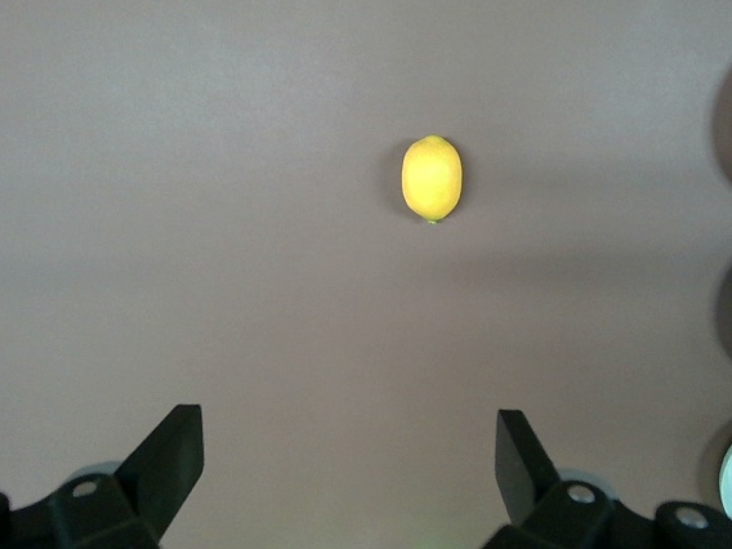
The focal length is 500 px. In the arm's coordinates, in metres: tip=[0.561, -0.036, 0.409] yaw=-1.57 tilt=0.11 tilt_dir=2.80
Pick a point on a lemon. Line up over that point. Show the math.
Lemon: pixel (431, 178)
Spot straight below the gripper: (385, 230)
Offset right in the image ≈ 0.048 m
Offset up in the image ≈ 0.062 m
Image right, in the arm's axes = (cos(yaw), sin(yaw)) = (cos(-1.57), sin(-1.57)) = (0.001, -1.000)
Image up, in the arm's axes = (-sin(yaw), cos(yaw)) = (1.000, 0.001)
Move = offset right × image right + offset up × image up = 0.048 × (0.001, -1.000) + 0.062 × (1.000, 0.001) = (0.062, -0.048) m
New position = tip + move = (0.561, -0.036) + (0.062, -0.048) = (0.623, -0.084) m
Length of the move = √(0.062² + (-0.048)²) = 0.078 m
Lined up before the move (within 0.02 m)? 0.078 ≥ 0.02, so no
